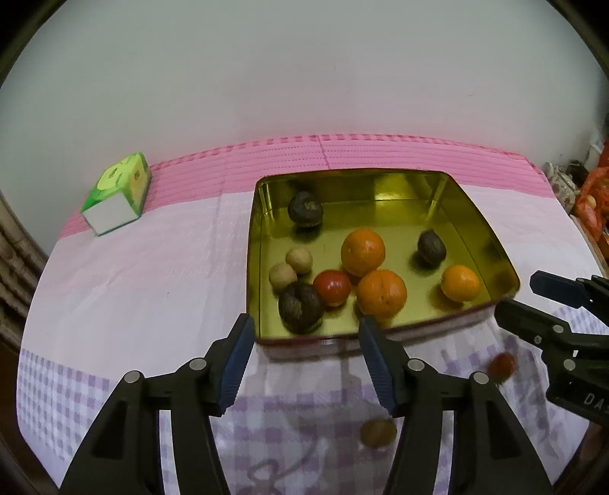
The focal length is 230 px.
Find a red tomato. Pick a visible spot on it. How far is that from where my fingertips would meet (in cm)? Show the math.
Where the fingertips would meet: at (305, 318), depth ~ 13.1 cm
Red tomato: at (333, 284), depth ~ 18.3 cm
Forward = object depth - fingertip depth = 18.3 - 13.1 = 5.2 cm
Right of the fingertips ~ 2.2 cm
Down from the fingertips ~ -1.3 cm
Straight-line distance = sqrt(forward**2 + right**2 + down**2) = sqrt(5.2**2 + 2.2**2 + (-1.3)**2) = 5.8 cm
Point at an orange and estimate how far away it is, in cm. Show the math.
Location: (362, 251)
Opposite edges: (341, 262), (382, 239)
Span in pixels = sqrt((382 - 341)**2 + (262 - 239)**2) = 47 px
Physical span ~ 4.1 cm
Distance from the camera = focal length * physical span / span in pixels = 230 * 4.1 / 47 = 20.1 cm
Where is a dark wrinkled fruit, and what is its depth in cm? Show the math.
Location: (301, 305)
Opposite edges: (288, 285), (312, 329)
Span in pixels = sqrt((312 - 288)**2 + (329 - 285)**2) = 50 px
Physical span ~ 3.8 cm
Distance from the camera = focal length * physical span / span in pixels = 230 * 3.8 / 50 = 17.5 cm
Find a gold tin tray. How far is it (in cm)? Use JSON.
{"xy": [398, 203], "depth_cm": 27.8}
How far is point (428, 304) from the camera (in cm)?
19.5
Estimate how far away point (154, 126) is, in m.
0.330
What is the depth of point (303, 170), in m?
0.331
